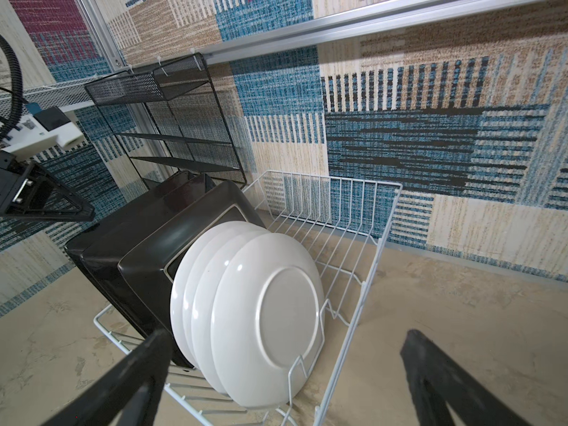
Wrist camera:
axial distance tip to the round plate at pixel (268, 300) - 14 cm.
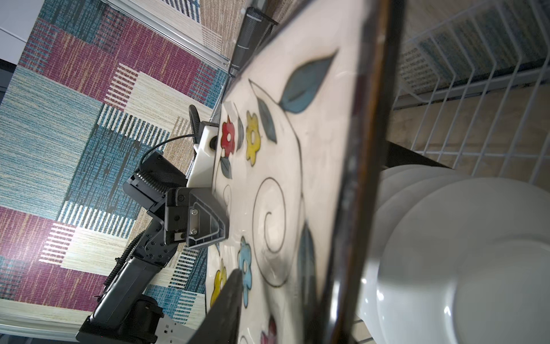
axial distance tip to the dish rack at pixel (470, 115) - 26 cm.
